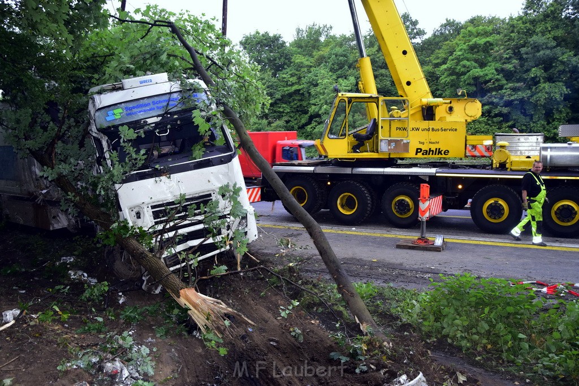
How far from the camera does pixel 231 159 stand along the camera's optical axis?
672cm

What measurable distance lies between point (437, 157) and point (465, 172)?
3.06 ft

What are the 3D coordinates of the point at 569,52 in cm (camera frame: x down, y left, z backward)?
(-605, -1202, -2172)

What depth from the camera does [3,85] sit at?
664cm

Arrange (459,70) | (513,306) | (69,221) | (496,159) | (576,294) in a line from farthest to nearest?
(459,70)
(496,159)
(69,221)
(576,294)
(513,306)

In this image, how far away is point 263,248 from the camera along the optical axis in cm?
938

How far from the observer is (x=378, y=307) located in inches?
239

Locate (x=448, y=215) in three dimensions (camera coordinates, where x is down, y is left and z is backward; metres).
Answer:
(0.58, -4.10, -13.05)

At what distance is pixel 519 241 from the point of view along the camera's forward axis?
10008 millimetres

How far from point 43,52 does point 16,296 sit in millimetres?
3199

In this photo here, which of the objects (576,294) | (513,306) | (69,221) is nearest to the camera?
(513,306)

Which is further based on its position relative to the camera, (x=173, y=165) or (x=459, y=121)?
(x=459, y=121)

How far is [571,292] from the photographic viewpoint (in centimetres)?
630

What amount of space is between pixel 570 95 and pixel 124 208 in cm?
2194

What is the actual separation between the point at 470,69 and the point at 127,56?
74.2 ft

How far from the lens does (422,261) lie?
853 cm

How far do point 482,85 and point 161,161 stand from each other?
884 inches

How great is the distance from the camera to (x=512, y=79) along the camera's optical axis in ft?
77.9

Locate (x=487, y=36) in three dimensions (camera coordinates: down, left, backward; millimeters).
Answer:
(-8663, -10961, -27938)

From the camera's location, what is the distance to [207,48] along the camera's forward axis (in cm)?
774

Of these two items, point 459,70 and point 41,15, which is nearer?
point 41,15

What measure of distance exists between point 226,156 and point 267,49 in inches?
1069
